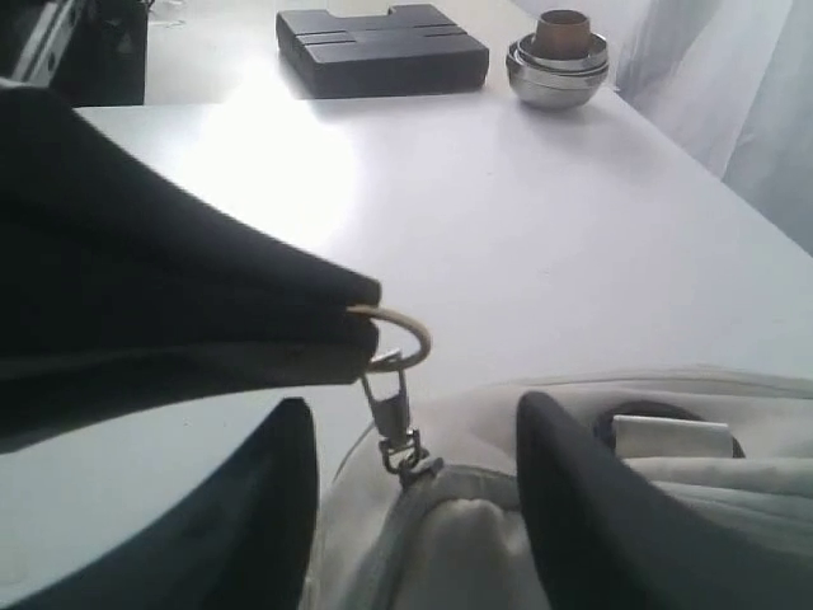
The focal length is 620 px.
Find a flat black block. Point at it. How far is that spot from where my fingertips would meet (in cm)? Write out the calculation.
Where the fingertips would meet: at (412, 454), depth ≈ 12.0 cm
Flat black block: at (382, 48), depth ≈ 87.8 cm
Ahead = object depth − fingertip depth = 87.8 − 12.0 = 75.8 cm
Right of the fingertips ≈ -3.2 cm
Down from the fingertips ≈ -35.4 cm
Straight-line distance = √(ahead² + right² + down²) = √(75.8² + (-3.2)² + (-35.4)²) = 83.7 cm
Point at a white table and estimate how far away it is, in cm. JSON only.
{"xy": [534, 216], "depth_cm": 67.5}
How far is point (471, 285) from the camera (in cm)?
57.8
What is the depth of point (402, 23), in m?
0.956
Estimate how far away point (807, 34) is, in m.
0.764
